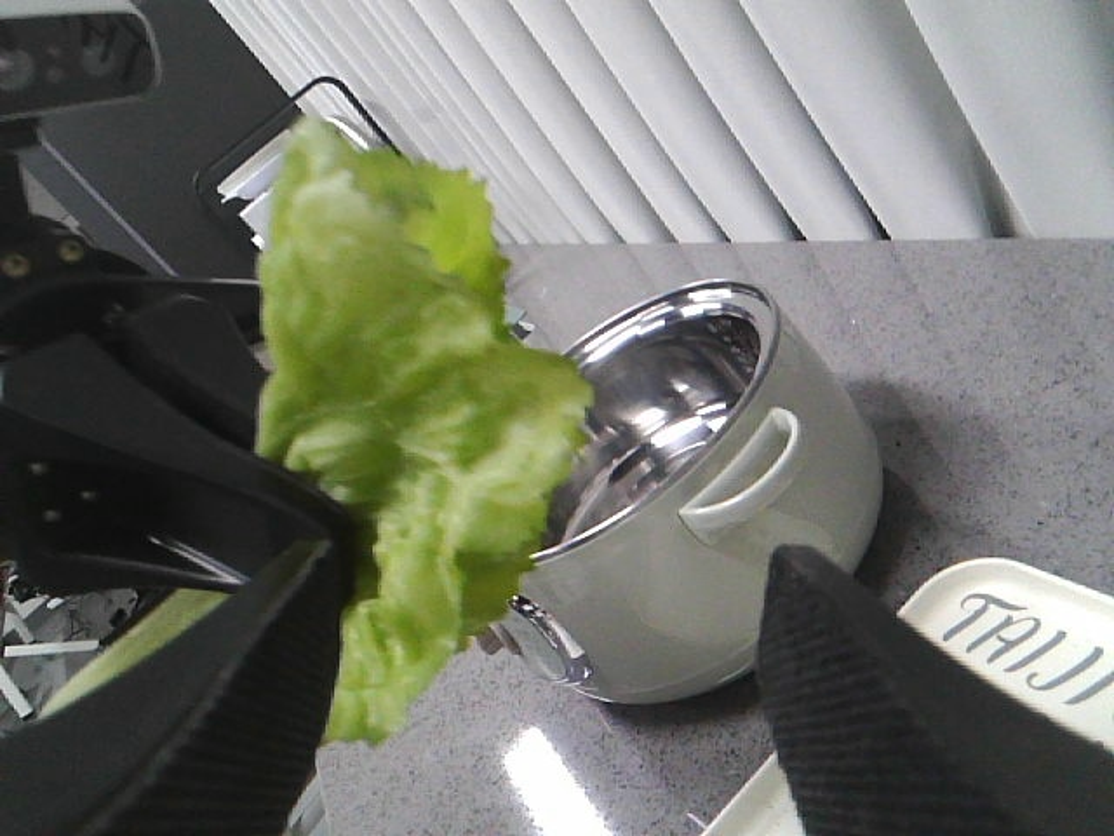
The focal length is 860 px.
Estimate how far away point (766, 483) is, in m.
0.40
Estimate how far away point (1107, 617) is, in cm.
37.7
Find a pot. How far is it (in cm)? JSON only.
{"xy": [728, 451], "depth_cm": 41.2}
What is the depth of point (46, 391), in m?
0.16
